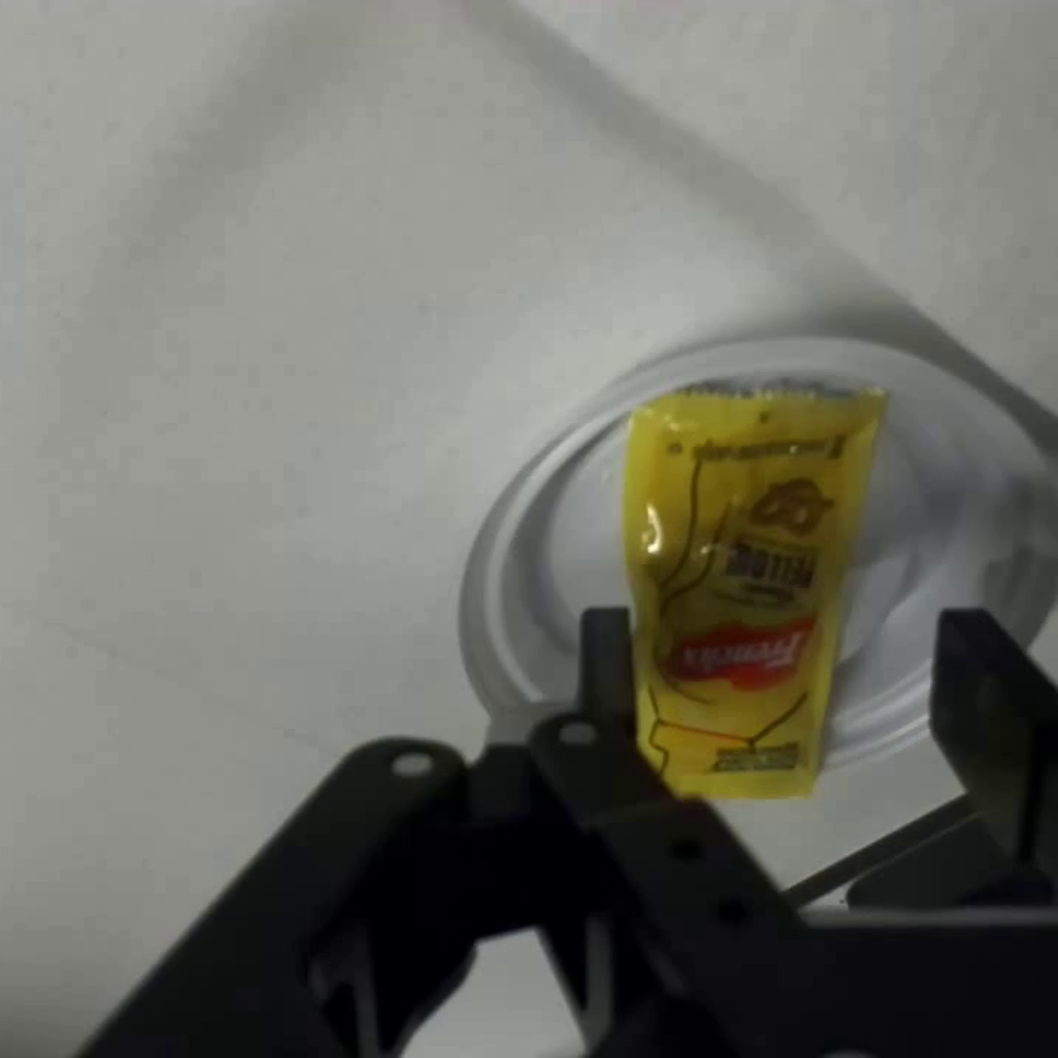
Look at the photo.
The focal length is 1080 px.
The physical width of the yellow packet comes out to 35 mm.
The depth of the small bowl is 179 mm.
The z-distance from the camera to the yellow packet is 168 mm.
